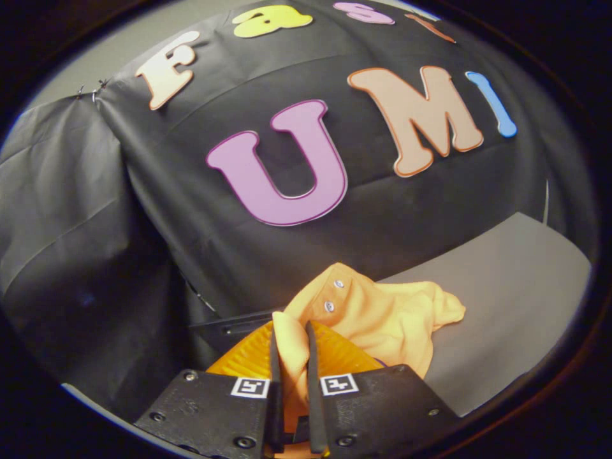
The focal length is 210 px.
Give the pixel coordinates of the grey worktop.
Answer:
(514, 306)

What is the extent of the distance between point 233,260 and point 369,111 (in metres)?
0.624

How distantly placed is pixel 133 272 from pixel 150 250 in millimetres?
93

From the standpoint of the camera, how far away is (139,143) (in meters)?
0.427

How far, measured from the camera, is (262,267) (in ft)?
2.019

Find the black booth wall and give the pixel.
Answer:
(74, 242)

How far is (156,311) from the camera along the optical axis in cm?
41.7

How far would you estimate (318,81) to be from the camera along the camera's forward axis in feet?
1.311

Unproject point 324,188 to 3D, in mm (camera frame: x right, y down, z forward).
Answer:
(48, -122, 532)

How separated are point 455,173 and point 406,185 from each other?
193mm

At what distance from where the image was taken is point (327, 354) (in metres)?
0.084

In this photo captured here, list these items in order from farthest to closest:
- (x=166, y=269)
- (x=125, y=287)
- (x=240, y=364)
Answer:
(x=166, y=269)
(x=125, y=287)
(x=240, y=364)

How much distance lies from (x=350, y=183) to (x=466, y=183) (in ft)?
1.309

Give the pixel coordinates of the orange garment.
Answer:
[386,315]

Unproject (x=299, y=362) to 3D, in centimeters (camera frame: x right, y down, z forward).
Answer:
(-0.2, 7.1, 7.9)

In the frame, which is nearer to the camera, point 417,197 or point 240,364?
point 240,364

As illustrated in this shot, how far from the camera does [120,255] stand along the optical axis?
0.373m

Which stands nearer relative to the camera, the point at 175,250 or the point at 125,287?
the point at 125,287

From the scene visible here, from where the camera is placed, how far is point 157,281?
459 mm

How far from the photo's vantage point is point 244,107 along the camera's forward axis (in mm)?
428
